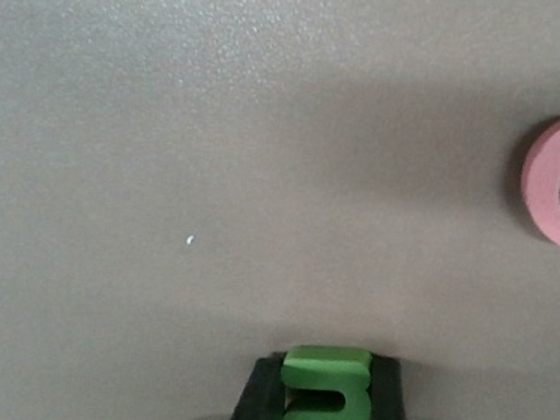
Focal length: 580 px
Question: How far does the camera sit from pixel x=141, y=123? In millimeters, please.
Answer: 157 millimeters

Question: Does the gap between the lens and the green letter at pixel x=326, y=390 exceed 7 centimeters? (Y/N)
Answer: Y

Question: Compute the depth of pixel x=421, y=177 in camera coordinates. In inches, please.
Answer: 5.6 inches

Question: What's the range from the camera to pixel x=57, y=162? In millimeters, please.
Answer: 165 millimeters

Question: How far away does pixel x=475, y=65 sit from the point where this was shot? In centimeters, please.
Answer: 13.2 centimeters

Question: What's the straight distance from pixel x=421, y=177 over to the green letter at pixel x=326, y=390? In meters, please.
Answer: 0.065 meters

